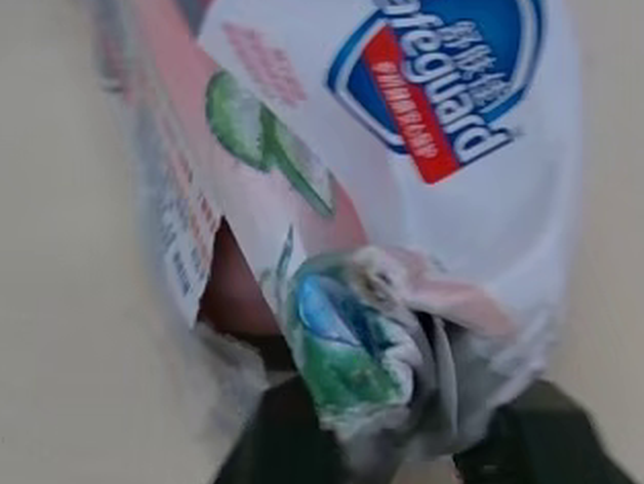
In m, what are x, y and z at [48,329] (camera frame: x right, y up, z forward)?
(-0.038, -0.012, 0.111)

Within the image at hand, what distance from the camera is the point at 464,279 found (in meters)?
0.084

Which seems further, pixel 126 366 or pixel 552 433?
pixel 126 366

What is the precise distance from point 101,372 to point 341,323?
4.5cm

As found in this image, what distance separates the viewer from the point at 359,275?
8.1 centimetres

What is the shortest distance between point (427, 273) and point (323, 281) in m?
0.011

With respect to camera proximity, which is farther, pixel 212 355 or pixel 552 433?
pixel 212 355

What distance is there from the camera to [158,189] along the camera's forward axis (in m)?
0.106

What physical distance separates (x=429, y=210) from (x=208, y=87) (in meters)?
0.030

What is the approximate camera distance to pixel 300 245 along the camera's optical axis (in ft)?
0.284

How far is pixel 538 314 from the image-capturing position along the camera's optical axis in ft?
0.272

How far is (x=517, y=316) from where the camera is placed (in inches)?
3.23

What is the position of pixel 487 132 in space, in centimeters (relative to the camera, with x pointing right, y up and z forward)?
(1.9, 1.2, 9.4)

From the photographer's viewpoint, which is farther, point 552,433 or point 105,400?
point 105,400

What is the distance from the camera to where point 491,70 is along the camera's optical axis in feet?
0.318

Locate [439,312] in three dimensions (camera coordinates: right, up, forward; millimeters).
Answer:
(12, -7, 79)

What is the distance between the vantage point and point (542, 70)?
0.323 ft

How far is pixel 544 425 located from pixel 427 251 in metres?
0.022

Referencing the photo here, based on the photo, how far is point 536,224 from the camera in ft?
0.293

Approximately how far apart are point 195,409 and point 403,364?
40mm
